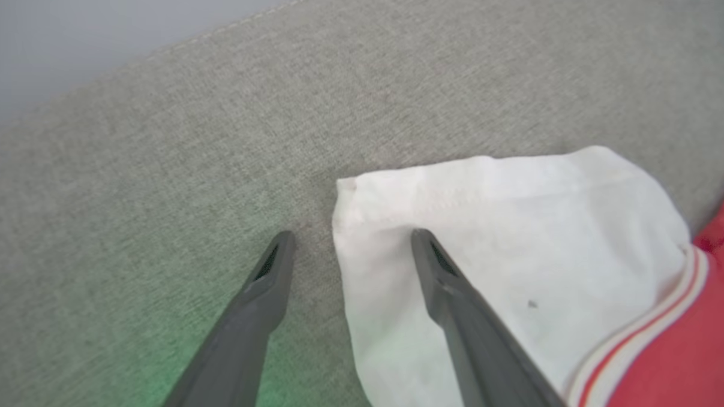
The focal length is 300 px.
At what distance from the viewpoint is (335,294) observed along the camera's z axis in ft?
0.377

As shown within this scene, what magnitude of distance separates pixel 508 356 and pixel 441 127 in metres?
0.102

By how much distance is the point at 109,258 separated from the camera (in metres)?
0.108

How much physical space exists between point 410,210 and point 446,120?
2.11 inches

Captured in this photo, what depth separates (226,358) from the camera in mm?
62

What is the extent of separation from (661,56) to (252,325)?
269mm

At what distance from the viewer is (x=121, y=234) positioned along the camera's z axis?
0.109 metres

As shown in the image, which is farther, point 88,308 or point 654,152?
point 654,152

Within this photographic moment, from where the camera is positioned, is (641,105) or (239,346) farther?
(641,105)

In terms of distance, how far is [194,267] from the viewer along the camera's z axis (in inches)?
4.46

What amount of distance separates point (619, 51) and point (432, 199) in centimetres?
16.5

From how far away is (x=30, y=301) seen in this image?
10.1 centimetres

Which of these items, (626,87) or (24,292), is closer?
(24,292)

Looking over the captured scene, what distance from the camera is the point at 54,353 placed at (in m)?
0.100

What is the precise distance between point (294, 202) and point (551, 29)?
17.0 cm

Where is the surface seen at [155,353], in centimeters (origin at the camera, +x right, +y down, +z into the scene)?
(-7.5, 5.5, 10.6)

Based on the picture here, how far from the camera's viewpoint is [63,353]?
100 millimetres

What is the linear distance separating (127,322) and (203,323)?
27 millimetres

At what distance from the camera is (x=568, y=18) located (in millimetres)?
166

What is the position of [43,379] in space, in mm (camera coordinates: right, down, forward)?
(-113, 63, 98)

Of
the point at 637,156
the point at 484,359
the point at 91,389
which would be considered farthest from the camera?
the point at 637,156

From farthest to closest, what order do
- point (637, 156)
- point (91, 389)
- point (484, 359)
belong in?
point (637, 156) > point (91, 389) > point (484, 359)
